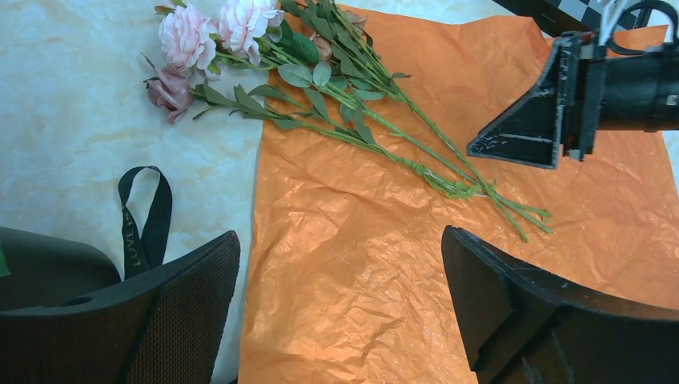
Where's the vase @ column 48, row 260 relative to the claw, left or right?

left

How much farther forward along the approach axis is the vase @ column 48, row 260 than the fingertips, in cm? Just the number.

3.3

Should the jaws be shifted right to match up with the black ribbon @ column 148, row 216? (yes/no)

No.

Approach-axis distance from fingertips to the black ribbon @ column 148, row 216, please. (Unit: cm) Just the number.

11.2

